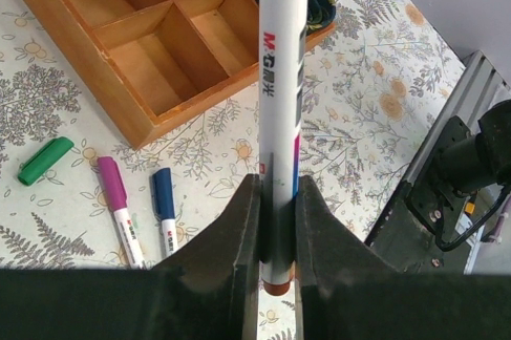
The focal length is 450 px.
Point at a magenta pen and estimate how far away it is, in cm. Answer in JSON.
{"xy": [114, 195], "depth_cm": 33.1}
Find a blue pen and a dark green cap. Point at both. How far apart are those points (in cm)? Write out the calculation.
Blue pen: at (164, 202), depth ≈ 35.0 cm
Dark green cap: at (44, 161), depth ≈ 31.4 cm
Offset across the image ≈ 8.2 cm
Depth offset = 35.0 − 31.4 = 3.6 cm
Straight-line distance = √(offset across the image² + depth offset²) = √(8.2² + 3.6²) = 9.0 cm
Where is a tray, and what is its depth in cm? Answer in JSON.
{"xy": [154, 65], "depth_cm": 40.6}
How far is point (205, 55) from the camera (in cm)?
39.5
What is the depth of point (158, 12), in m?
0.39
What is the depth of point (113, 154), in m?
0.35
